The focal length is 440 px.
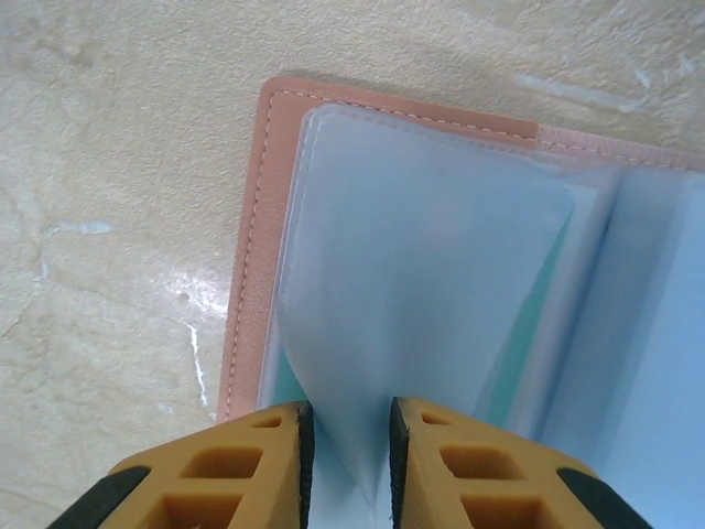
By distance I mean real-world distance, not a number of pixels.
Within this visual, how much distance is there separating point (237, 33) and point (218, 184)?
34mm

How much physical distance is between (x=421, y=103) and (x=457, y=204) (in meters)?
0.023

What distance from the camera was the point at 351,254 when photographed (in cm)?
9.9

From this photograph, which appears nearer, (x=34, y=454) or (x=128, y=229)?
(x=128, y=229)

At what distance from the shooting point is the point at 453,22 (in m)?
0.089

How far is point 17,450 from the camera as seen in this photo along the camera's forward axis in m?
0.133

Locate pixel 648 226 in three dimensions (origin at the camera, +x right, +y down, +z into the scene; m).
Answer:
(0.061, -0.007, 0.088)

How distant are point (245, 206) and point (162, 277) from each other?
30 millimetres

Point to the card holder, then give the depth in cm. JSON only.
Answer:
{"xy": [245, 254], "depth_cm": 10.7}

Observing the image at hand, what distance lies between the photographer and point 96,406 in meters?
0.124

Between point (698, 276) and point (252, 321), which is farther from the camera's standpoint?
point (252, 321)

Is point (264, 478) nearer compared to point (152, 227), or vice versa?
point (264, 478)

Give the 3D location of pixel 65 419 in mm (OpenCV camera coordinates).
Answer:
(-84, 47, 127)

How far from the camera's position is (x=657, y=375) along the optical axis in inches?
3.53

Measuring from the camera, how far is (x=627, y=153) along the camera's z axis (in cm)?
8.9

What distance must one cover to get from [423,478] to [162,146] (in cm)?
9.2

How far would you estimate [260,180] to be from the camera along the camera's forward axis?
0.336 feet

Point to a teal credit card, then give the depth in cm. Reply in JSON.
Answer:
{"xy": [537, 320], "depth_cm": 9.8}

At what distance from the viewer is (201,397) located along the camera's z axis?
11.8 centimetres
